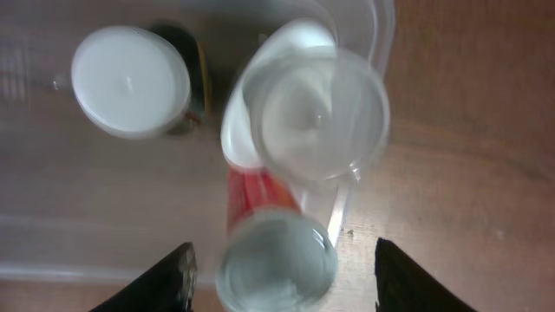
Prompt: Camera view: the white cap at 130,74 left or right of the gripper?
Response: left

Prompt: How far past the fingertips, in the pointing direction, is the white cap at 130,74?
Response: 11 mm

